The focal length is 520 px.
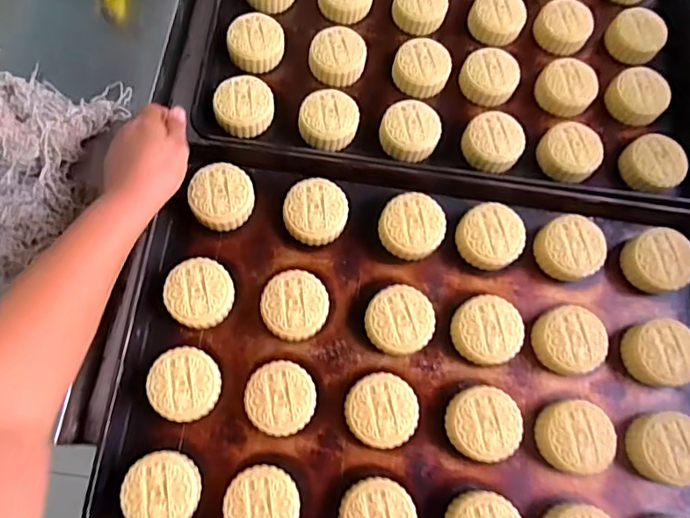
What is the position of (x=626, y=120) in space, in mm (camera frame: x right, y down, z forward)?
(332, -164, 644)

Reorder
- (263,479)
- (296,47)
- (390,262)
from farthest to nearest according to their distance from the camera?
(296,47) > (390,262) > (263,479)

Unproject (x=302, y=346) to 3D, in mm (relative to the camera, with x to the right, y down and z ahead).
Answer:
(-44, 88, 523)

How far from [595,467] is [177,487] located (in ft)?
1.25

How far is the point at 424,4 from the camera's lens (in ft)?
2.14

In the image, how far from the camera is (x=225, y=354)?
0.51 m

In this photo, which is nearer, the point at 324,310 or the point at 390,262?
the point at 324,310

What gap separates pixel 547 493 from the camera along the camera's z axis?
507 mm

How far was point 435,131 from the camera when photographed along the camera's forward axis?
0.59 metres

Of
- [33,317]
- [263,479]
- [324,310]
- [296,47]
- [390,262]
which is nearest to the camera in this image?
[33,317]

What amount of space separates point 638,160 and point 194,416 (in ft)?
1.81

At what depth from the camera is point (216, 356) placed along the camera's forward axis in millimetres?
508

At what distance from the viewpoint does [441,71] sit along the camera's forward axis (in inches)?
24.74

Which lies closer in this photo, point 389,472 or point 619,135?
point 389,472

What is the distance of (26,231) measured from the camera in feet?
1.50

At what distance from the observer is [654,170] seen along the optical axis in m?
0.60

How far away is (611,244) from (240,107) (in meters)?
0.43

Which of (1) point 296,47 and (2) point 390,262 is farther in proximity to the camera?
(1) point 296,47

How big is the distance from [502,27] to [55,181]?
0.54 metres

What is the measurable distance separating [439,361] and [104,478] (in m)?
0.33

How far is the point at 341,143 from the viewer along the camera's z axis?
592mm

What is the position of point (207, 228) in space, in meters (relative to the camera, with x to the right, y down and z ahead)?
(-0.144, -0.032, 0.538)

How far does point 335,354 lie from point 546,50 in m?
0.47
